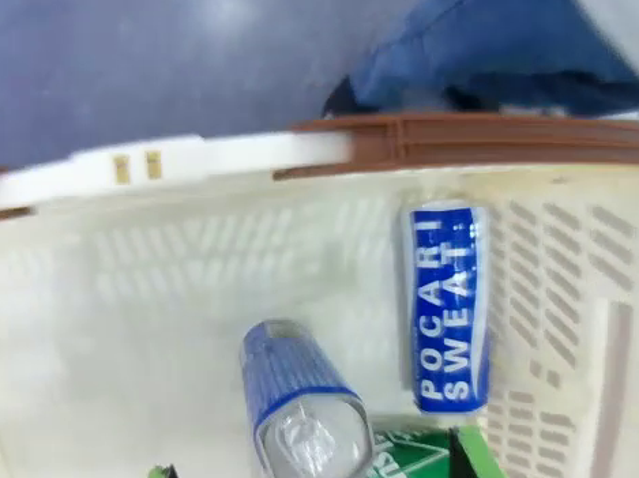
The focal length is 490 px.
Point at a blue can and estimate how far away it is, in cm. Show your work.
Pixel: (447, 249)
Edges: (410, 308), (485, 307)
Span in pixels = √((485 − 410)² + (308 − 307)²) = 75 px
Real span ≈ 4.6 cm
Distance from the camera = focal length × real span / span in pixels = 490 × 4.6 / 75 = 30.1 cm
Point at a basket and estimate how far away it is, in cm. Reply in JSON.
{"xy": [48, 349], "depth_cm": 30.1}
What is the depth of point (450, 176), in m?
0.308
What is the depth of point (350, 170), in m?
0.115
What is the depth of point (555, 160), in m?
0.118
